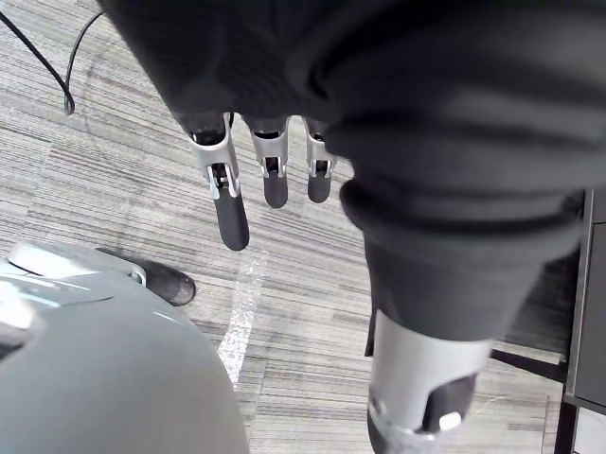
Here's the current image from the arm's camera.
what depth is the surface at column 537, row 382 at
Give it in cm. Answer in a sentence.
Judging by eye, the surface at column 537, row 382 is 87.9 centimeters from the camera.
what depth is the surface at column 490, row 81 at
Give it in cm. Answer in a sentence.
Judging by eye, the surface at column 490, row 81 is 4.3 centimeters from the camera.
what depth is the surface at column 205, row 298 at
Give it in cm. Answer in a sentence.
Judging by eye, the surface at column 205, row 298 is 56.7 centimeters from the camera.
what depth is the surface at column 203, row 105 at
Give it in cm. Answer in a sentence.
Judging by eye, the surface at column 203, row 105 is 9.0 centimeters from the camera.
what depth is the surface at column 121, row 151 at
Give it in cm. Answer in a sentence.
Judging by eye, the surface at column 121, row 151 is 52.0 centimeters from the camera.
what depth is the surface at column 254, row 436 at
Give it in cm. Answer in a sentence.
Judging by eye, the surface at column 254, row 436 is 59.7 centimeters from the camera.
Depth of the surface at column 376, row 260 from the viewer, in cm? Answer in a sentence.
The range from the camera to the surface at column 376, row 260 is 6.8 centimeters.
